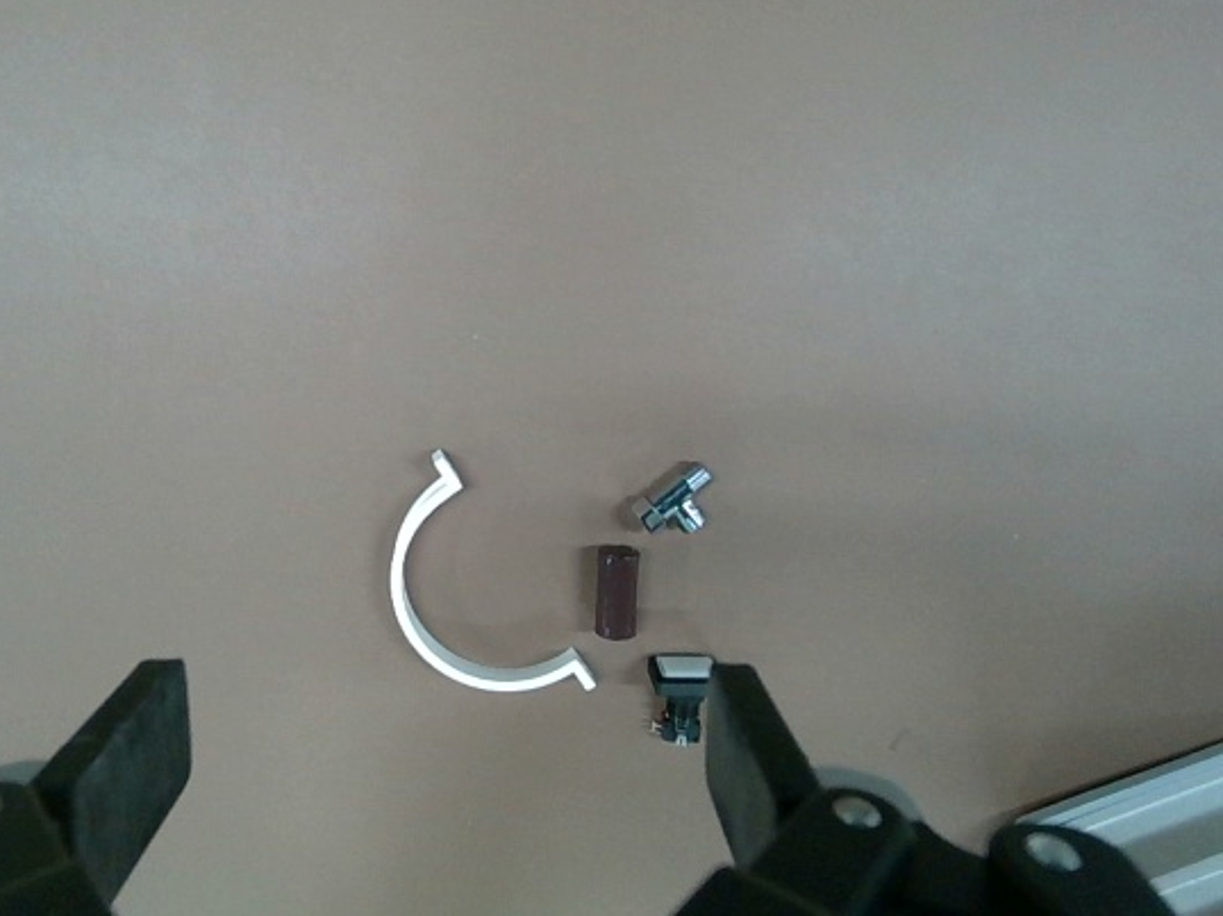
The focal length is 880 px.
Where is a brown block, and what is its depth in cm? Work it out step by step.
Pixel: (614, 592)
Endpoints: (615, 640), (618, 546)
Size in the image = sqrt((618 - 615)**2 + (640 - 546)**2) = 94 px
True size ~ 6.6 cm
Distance from the camera = focal length * true size / size in the image = 880 * 6.6 / 94 = 61.8 cm
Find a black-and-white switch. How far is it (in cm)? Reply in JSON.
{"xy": [678, 685], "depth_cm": 61.9}
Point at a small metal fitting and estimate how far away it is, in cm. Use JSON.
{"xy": [678, 498], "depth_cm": 61.5}
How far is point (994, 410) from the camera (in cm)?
64.0
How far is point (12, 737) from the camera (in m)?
0.62
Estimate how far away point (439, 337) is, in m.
0.61
